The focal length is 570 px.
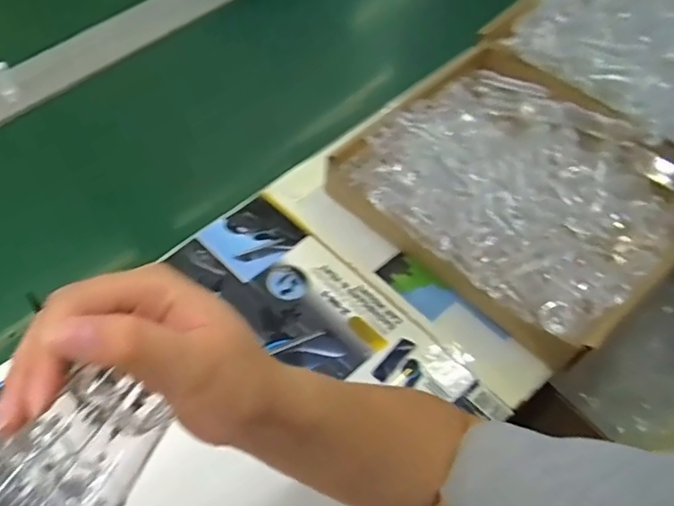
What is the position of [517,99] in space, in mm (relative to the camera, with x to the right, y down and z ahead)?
(196, -166, 677)

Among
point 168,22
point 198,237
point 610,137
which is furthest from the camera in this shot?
point 168,22

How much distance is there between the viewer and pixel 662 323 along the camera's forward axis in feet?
2.34

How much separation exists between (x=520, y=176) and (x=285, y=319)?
0.27m

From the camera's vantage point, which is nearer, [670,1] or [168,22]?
[670,1]

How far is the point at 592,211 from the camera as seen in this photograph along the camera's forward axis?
0.59 m

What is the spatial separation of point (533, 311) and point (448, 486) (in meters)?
0.23

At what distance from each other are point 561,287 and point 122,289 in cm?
44.1

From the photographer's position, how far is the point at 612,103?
2.166 feet

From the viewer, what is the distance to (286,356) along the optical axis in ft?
1.73

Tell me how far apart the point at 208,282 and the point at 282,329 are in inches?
3.54

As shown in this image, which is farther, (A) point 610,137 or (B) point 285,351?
(A) point 610,137

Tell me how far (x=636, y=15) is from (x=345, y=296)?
49.9 cm

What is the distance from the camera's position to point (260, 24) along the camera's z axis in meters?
1.22

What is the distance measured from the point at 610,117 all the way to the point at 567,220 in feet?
0.43

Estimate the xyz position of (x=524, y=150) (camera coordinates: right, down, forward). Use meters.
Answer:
(0.185, -0.100, 0.613)

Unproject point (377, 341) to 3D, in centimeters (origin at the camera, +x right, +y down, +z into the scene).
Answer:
(3.7, 8.3, 53.9)

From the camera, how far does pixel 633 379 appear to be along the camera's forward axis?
0.73m

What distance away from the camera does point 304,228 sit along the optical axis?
0.61 metres

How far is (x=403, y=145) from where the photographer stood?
59.5 centimetres

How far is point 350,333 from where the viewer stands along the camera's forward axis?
1.771 ft

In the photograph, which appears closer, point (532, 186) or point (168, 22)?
point (532, 186)

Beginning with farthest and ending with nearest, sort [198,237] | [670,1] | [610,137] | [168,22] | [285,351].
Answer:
1. [168,22]
2. [670,1]
3. [610,137]
4. [198,237]
5. [285,351]
